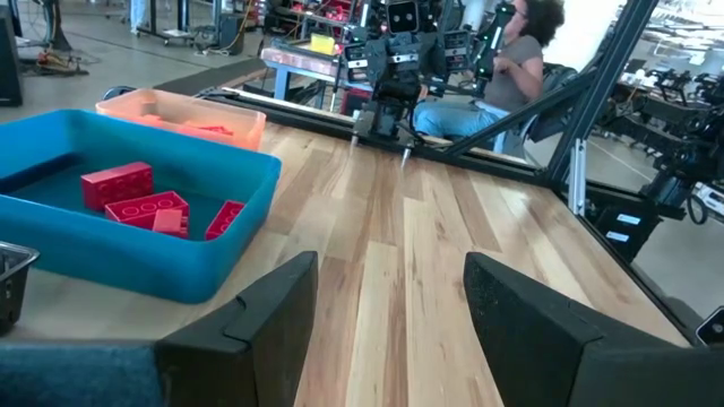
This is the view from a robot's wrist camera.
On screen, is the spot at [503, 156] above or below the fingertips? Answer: Above.
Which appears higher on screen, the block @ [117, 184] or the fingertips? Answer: The block @ [117, 184].
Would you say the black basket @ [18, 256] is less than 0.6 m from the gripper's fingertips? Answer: Yes.
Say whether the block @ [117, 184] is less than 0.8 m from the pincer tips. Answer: Yes.
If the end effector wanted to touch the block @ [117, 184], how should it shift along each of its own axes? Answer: 0.263 m to the left, 0.050 m down and 0.258 m forward.
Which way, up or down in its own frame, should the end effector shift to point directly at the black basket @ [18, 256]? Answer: Down.
